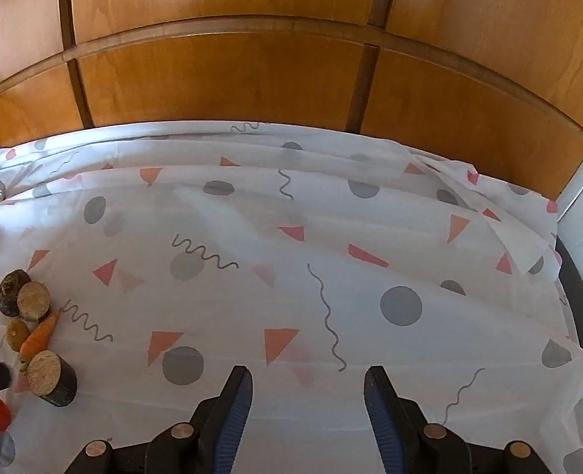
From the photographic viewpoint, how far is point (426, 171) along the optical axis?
345 mm

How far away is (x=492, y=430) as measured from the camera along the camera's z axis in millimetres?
158

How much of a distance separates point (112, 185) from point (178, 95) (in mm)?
150

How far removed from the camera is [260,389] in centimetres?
18.0

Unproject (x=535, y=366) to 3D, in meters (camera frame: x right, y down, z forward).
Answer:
(0.188, 0.089, 0.159)

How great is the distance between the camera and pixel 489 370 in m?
0.177

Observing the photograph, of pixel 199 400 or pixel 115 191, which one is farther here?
pixel 115 191

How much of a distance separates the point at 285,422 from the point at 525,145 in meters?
0.465

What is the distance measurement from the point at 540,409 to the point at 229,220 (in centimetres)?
32.5

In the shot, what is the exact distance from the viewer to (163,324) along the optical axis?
0.208 metres

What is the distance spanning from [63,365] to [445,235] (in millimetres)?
354

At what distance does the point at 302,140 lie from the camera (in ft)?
1.196

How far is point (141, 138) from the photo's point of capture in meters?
0.350

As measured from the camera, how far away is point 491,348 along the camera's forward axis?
0.581ft

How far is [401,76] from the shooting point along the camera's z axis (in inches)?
12.19

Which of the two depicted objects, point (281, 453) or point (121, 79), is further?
point (121, 79)

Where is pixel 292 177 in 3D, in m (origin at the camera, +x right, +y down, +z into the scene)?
(0.001, -0.056, 0.279)

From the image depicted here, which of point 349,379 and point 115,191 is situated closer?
point 349,379

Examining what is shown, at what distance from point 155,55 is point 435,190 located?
38.5cm

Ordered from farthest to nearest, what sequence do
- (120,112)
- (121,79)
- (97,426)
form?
(120,112), (121,79), (97,426)

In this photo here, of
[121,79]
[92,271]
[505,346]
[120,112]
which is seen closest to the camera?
[505,346]

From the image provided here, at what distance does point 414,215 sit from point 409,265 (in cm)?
5.1

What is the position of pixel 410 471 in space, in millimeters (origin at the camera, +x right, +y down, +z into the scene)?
(30, 58, 54)
